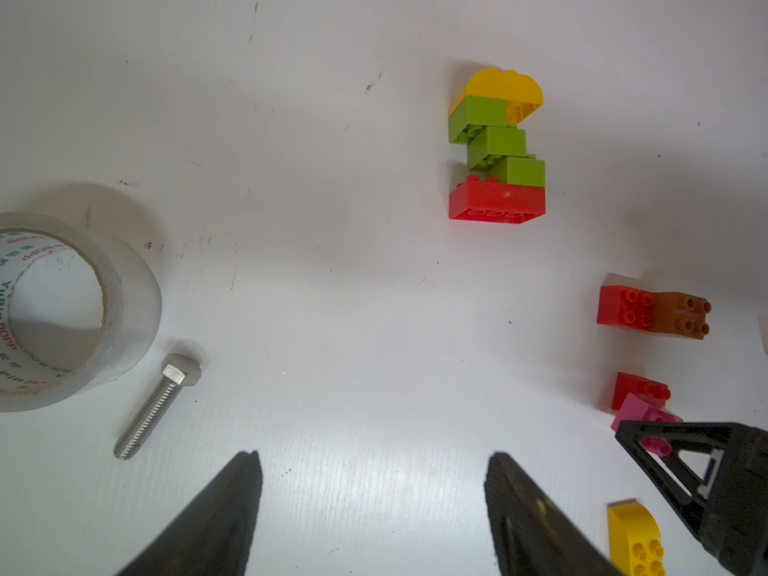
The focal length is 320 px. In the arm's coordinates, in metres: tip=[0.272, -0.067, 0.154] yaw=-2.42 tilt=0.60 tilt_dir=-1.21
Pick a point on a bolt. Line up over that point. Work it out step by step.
Bolt: at (181, 373)
Where the gripper would land: (327, 379)
Error right in the picture: about -0.091 m
Error up in the picture: about 0.010 m
Picture right, in the arm's axes = (cos(yaw), sin(yaw)) = (cos(-2.42), sin(-2.42)) = (-0.751, -0.661)
Picture up, in the arm's axes = (-sin(yaw), cos(yaw)) = (0.661, -0.751)
Move = error right * picture right + error up * picture up = -0.091 * (-0.751, -0.661) + 0.010 * (0.661, -0.751) = (0.075, 0.053) m
Goal = tip + move = (0.272, -0.067) + (0.075, 0.053) = (0.347, -0.014) m
Distance to move = sqrt(0.075^2 + 0.053^2) = 0.092 m
Lined up already (within 0.02 m)? 0.092 >= 0.02, so no
